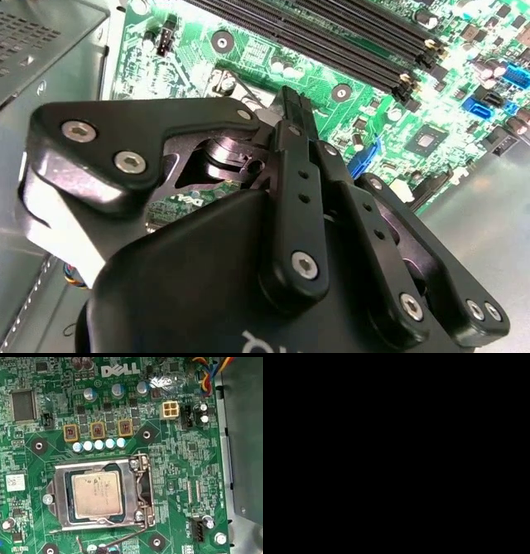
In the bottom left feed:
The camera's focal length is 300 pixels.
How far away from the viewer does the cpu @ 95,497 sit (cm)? Roughly 20.0cm from the viewpoint.
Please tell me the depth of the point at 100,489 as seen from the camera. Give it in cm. 20.0cm, roughly.
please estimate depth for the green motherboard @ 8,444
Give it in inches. It's 8.0in away.
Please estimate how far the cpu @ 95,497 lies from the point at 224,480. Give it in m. Straight line: 0.093m.
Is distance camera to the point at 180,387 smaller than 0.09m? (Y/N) N
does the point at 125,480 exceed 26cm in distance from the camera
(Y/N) N
